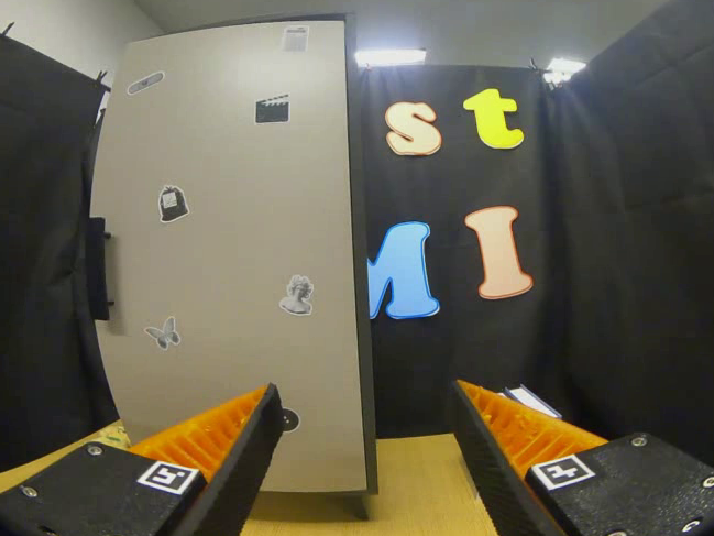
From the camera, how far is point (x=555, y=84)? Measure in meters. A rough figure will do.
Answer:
0.99
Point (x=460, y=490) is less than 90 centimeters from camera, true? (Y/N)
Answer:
Y
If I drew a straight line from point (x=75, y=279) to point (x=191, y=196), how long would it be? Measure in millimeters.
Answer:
842
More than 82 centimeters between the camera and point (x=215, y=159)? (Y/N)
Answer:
N
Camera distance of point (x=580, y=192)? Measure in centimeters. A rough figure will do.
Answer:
88
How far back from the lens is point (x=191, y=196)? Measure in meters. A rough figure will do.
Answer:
0.37
